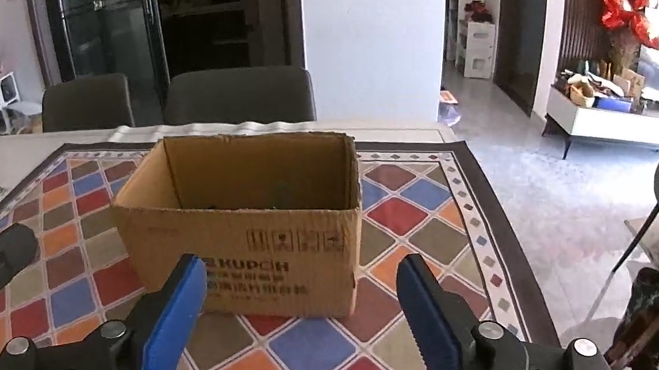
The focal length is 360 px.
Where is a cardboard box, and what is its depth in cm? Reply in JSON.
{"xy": [262, 191], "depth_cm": 43.7}
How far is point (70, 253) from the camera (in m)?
0.445
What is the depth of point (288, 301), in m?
0.334
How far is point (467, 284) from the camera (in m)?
0.371
